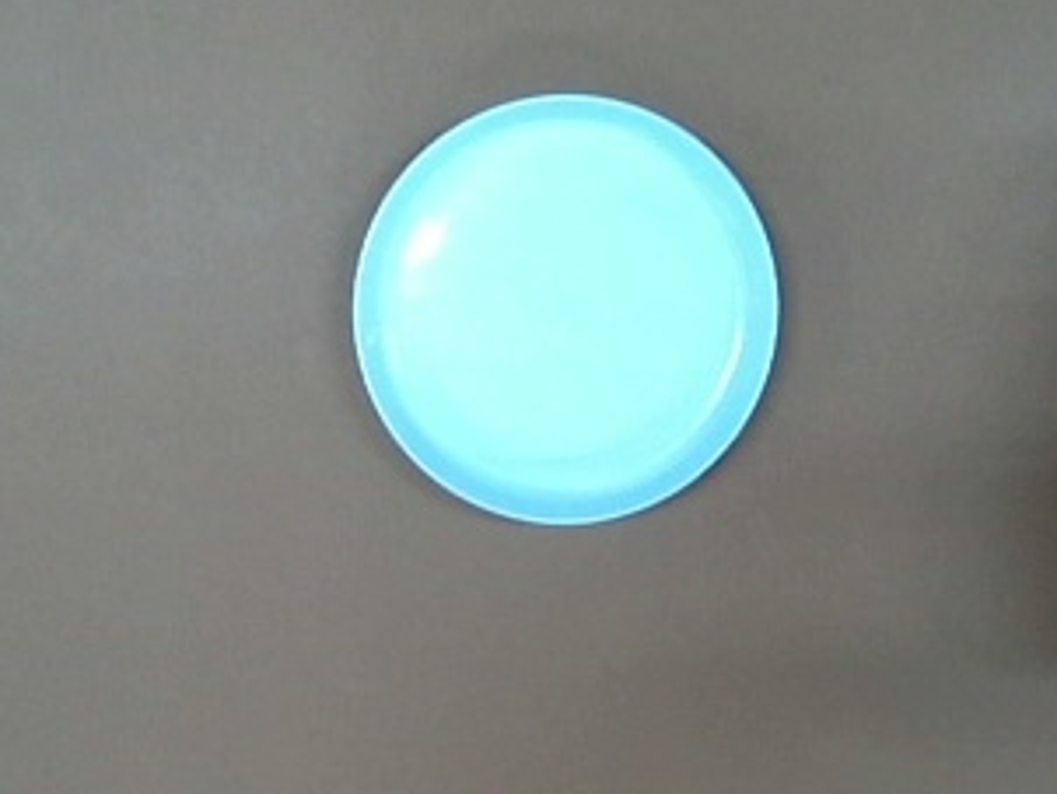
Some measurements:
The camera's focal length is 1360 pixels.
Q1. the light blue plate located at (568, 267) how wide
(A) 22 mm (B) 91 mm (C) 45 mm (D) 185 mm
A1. (D)

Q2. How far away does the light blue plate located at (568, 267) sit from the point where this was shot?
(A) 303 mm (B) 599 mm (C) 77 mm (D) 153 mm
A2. (B)

